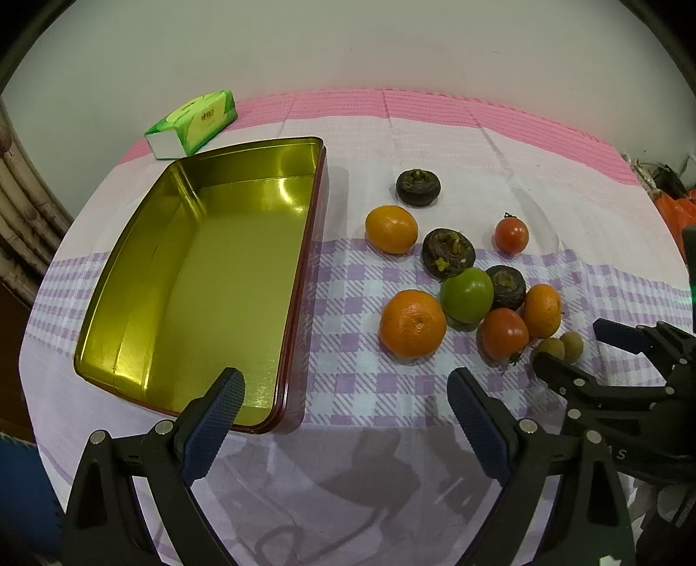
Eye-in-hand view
For point 507,103 and point 383,338, which is farther from the camera?
point 507,103
For point 473,329 and point 244,481, which is farther from the camera?
point 473,329
For point 215,313 and point 392,96, which is farther from the camera?
point 392,96
depth of point 178,177
Answer in cm. A rough figure will do.
24
What is the Euclidean distance between point 383,338 and point 473,329, in cm? A rough figure will do.
7
distance point 507,103 and point 244,481
Answer in cm. A rough figure will do.
69
